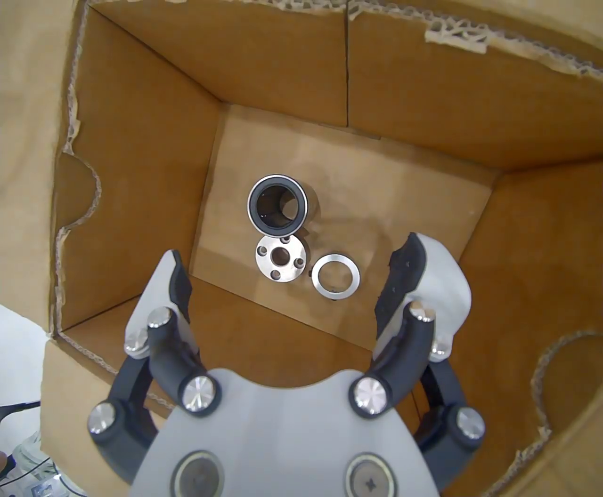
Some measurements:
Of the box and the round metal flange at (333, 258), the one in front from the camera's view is the box.
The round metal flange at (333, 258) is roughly 5 cm across.
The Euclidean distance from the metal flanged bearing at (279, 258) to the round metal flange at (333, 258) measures 6 cm.
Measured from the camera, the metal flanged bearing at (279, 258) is 25 cm away.
